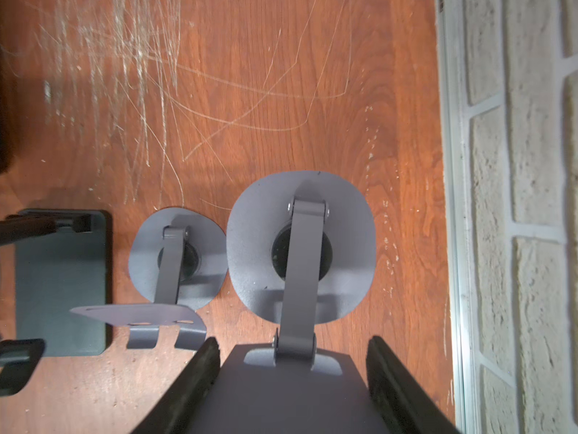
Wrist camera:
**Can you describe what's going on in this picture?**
Seen from above, a gripper's dark fingers are around the top of a grey stand on a scratched wooden surface, with a smaller grey stand and a dark rectangular-based object to its left and a pale brick-patterned wall on the right.

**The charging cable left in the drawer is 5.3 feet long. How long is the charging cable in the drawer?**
5.3 feet

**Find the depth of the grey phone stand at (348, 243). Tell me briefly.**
Approximately 13.2 centimetres.

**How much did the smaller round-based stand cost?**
I can't tell its price from the photo.

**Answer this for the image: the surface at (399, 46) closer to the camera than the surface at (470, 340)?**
yes

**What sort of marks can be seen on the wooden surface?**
It has pale scratches, some straight and bunched together and others long and curved.

